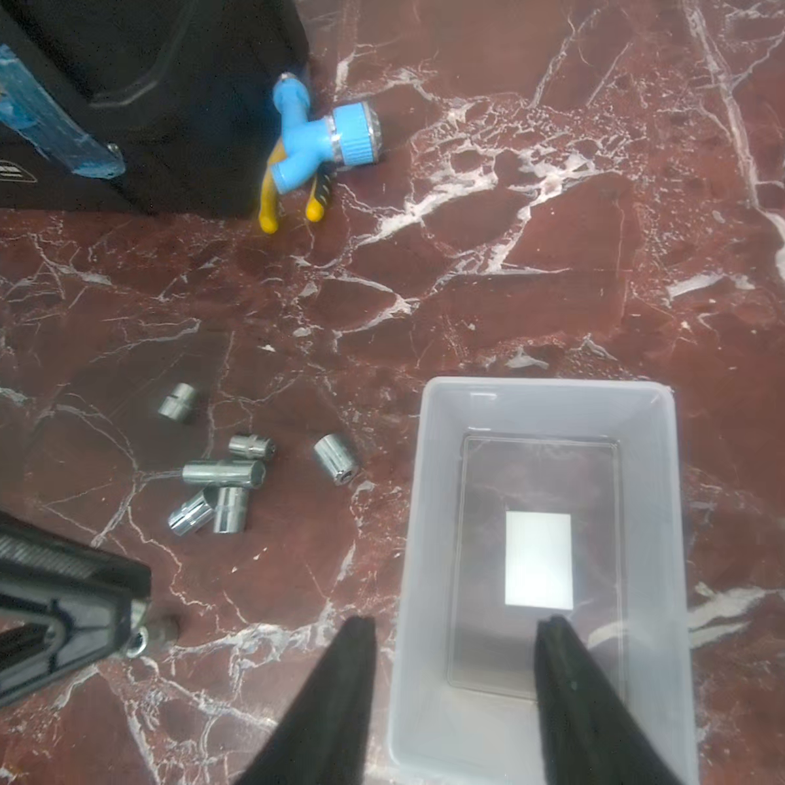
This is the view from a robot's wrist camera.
Question: Which lateral direction decreases the gripper's distance from the plain white label located at (538,532)?
Answer: Right.

Question: Looking at this image, if the gripper moves 8 cm forward, will the fingertips stop short of the storage box located at (547,470)?
Answer: Yes.

Question: Along the horizontal axis, does the gripper sit right of the storage box located at (547,470)?
Answer: No.

